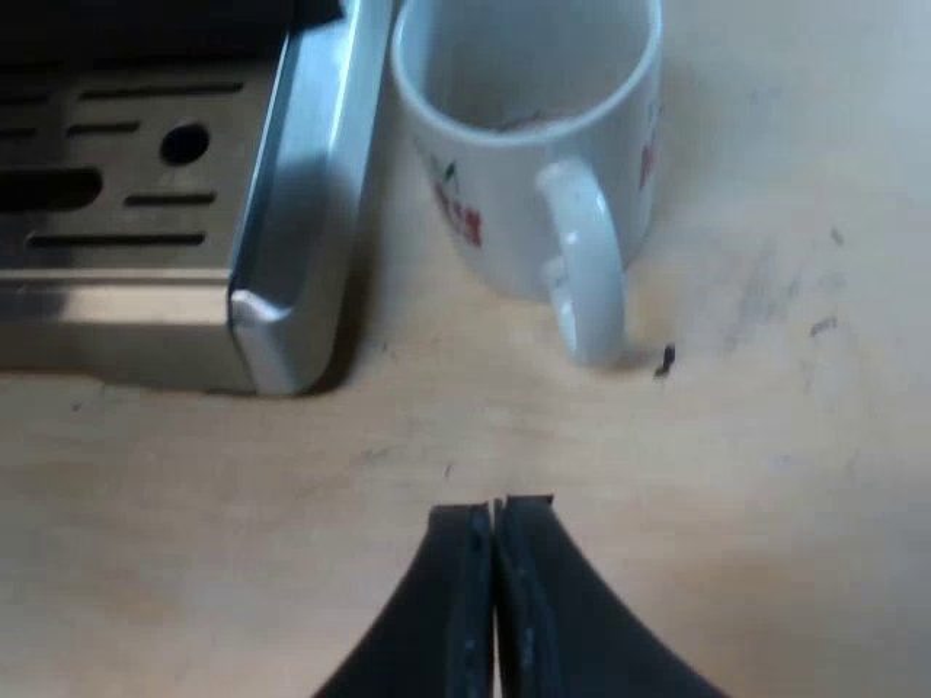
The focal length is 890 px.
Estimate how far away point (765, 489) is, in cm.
29.7
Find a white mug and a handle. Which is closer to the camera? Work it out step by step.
White mug: at (531, 95), depth: about 34.0 cm
Handle: at (584, 277), depth: about 25.4 cm
Compare the depths: 25.4 < 34.0
Answer: handle
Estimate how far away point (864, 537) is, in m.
0.29
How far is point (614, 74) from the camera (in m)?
0.31
